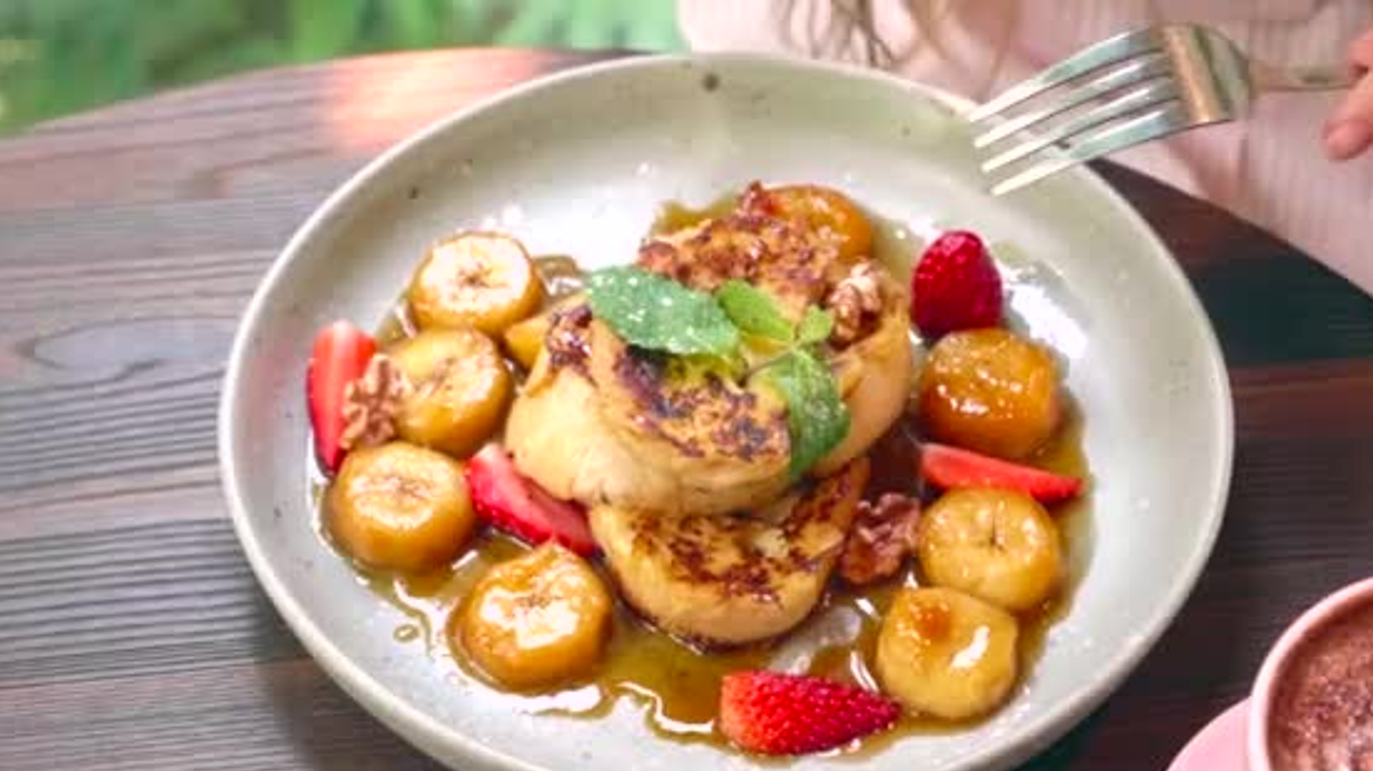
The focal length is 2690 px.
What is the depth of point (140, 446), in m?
0.704
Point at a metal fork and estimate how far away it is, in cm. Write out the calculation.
Pixel: (1127, 100)
Opposite edges: (978, 140), (1351, 70)
Apparent span = sqrt((1351 - 978)**2 + (140 - 70)**2) = 380 px
Real span ~ 10.0 cm
Distance = focal length * real span / apparent span = 2690 * 10.0 / 380 = 70.8 cm
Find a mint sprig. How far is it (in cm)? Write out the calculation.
Pixel: (720, 339)
Opposite edges: (600, 269), (849, 411)
Apparent span = sqrt((849 - 600)**2 + (411 - 269)**2) = 287 px
Real span ~ 7.0 cm
Distance = focal length * real span / apparent span = 2690 * 7.0 / 287 = 65.6 cm
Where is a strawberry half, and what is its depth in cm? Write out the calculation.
Pixel: (797, 712)
Opposite edges: (720, 710), (896, 717)
Apparent span = sqrt((896 - 720)**2 + (717 - 710)**2) = 176 px
Real span ~ 4.1 cm
Distance = focal length * real span / apparent span = 2690 * 4.1 / 176 = 62.7 cm
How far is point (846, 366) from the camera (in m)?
0.666
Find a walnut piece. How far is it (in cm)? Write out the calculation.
Pixel: (374, 404)
Opposite edges: (351, 448), (391, 359)
Apparent span = sqrt((391 - 351)**2 + (448 - 359)**2) = 98 px
Real span ~ 2.5 cm
Distance = focal length * real span / apparent span = 2690 * 2.5 / 98 = 68.6 cm
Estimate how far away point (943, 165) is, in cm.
75.7
